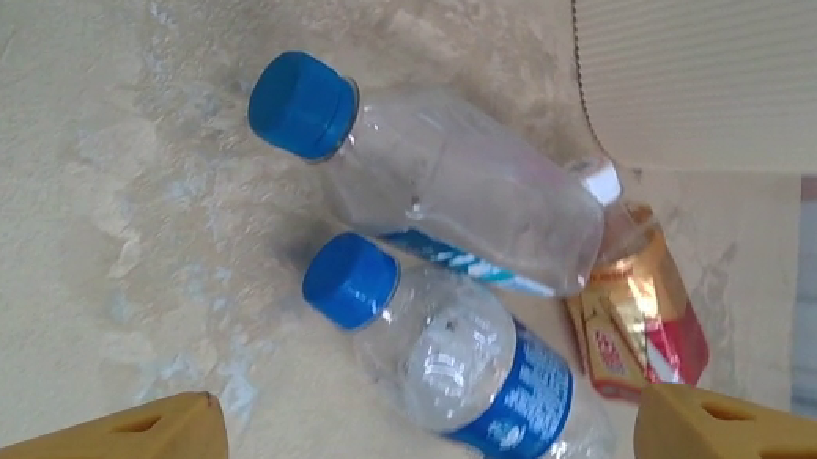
Prompt: So in this frame, is the dark blue label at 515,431 off to the right or the left of the gripper?
Response: right

Prompt: Considering the location of the dark blue label at 515,431, what displacement along the camera's left/right, up/down and forward/back would the blue-labelled bottle at 432,178 need to reach it? Use centimetres. Use signs: + is right and up and forward.
Response: (+3.2, -9.4, +2.7)

